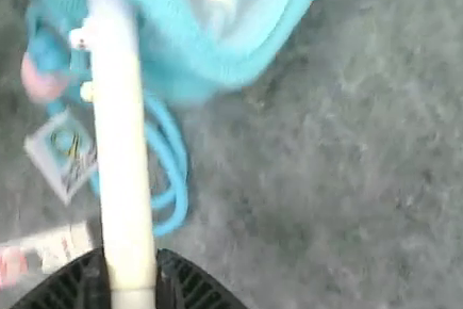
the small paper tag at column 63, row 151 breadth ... 1.1 in
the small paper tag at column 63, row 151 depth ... 8.4 in
